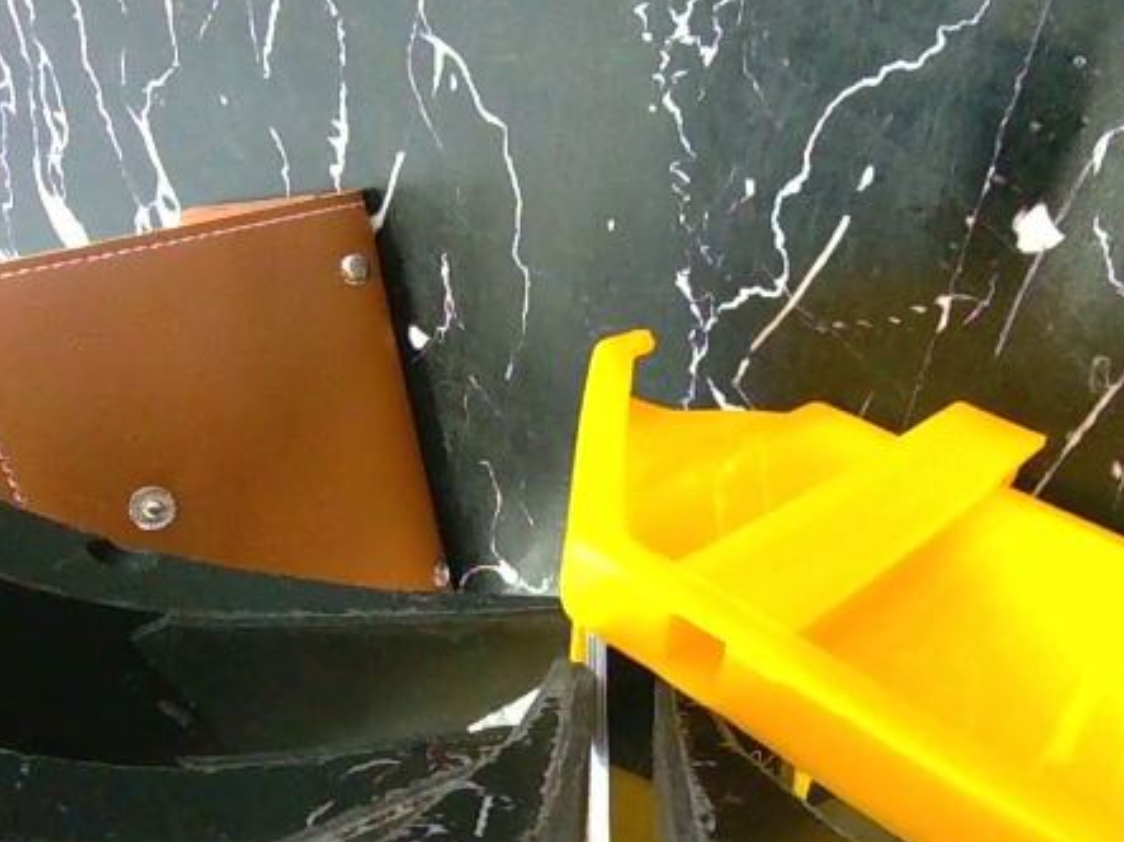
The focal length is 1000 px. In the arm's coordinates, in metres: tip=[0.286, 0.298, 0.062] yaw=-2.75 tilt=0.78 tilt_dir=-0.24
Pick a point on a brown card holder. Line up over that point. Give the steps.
Brown card holder: pixel (181, 389)
Spot straight below the gripper: (798, 577)
Gap right in the image ≈ -0.112 m
Gap up in the image ≈ 0.029 m
Image right, in the arm's axes = (cos(yaw), sin(yaw)) = (cos(-2.75), sin(-2.75)) = (-0.924, -0.382)
Image up, in the arm's axes = (-sin(yaw), cos(yaw)) = (0.382, -0.924)
Move = gap right · image right + gap up · image up = -0.112 · (-0.924, -0.382) + 0.029 · (0.382, -0.924) = (0.115, 0.016) m
New position = tip + move = (0.286, 0.298) + (0.115, 0.016) = (0.401, 0.314) m
Length of the move = √(0.115² + 0.016²) = 0.116 m
Lined up before the move (within 0.02 m)? 0.116 ≥ 0.02, so no
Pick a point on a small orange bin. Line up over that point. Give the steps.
Small orange bin: pixel (988, 668)
Spot straight below the gripper: (798, 577)
Gap right in the image ≈ 0.055 m
Gap up in the image ≈ 0.028 m (as if seen from straight overhead; perspective puts the point's pixel below the landing spot)
Image right, in the arm's axes = (cos(yaw), sin(yaw)) = (cos(-2.75), sin(-2.75)) = (-0.924, -0.382)
Image up, in the arm's axes = (-sin(yaw), cos(yaw)) = (0.382, -0.924)
Move = gap right · image right + gap up · image up = 0.055 · (-0.924, -0.382) + 0.028 · (0.382, -0.924) = (-0.040, -0.047) m
New position = tip + move = (0.286, 0.298) + (-0.040, -0.047) = (0.246, 0.251) m
Length of the move = √((-0.040)² + (-0.047)²) = 0.062 m
Lined up before the move (within 0.02 m)? 0.062 ≥ 0.02, so no
